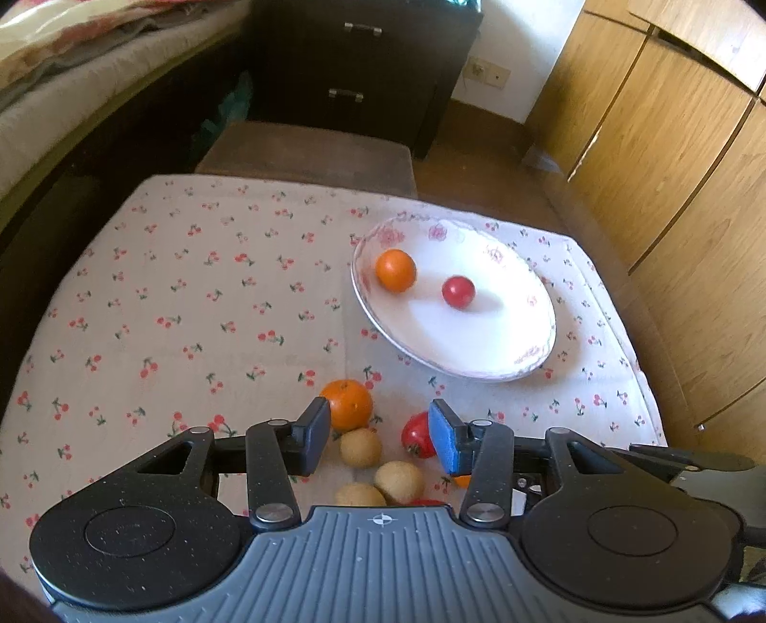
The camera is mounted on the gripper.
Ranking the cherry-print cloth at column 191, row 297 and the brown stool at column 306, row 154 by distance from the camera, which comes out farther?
The brown stool
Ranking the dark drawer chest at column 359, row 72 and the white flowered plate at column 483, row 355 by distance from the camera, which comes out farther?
The dark drawer chest
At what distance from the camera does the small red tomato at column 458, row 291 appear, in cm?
Approximately 30.2 cm
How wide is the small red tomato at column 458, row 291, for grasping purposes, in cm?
Approximately 2.9 cm
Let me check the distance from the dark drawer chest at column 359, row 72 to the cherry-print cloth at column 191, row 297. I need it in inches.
Approximately 32.2 in
